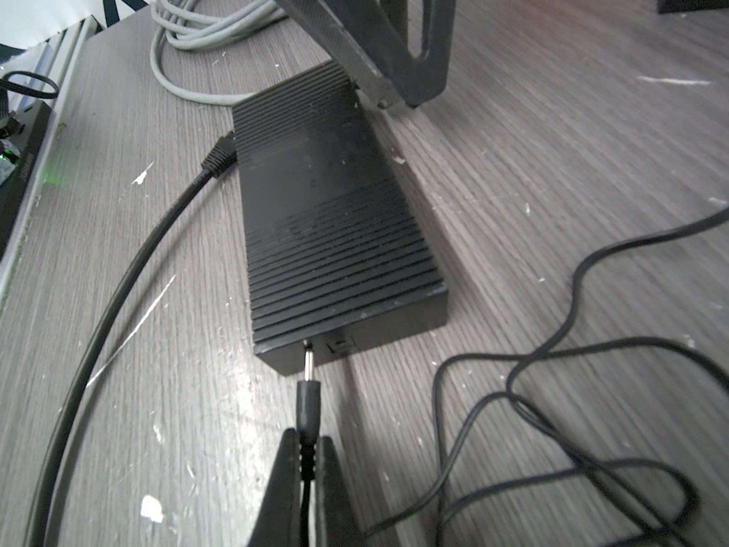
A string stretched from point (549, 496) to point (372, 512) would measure 5.1 centimetres.
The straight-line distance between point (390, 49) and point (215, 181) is 12.5 centimetres.
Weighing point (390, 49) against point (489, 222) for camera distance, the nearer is point (390, 49).
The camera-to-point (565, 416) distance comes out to 10.3 centimetres.
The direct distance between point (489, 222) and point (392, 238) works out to 5.1 centimetres.
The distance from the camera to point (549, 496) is 9.5 centimetres.
